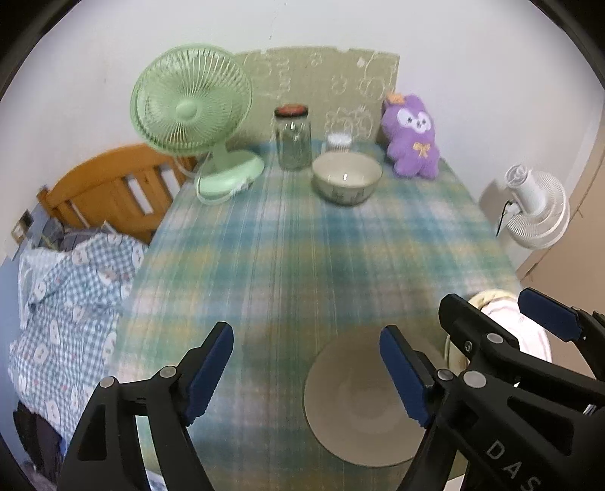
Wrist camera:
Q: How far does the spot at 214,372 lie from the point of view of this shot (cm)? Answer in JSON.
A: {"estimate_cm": 8.6}
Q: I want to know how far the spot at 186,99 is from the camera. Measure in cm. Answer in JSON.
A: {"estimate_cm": 25.4}
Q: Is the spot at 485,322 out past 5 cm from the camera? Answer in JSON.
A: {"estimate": true}
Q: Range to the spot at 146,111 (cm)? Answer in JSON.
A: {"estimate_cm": 25.6}
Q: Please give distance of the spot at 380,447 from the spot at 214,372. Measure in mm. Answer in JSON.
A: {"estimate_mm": 155}
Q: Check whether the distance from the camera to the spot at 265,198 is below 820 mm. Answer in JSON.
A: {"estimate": true}
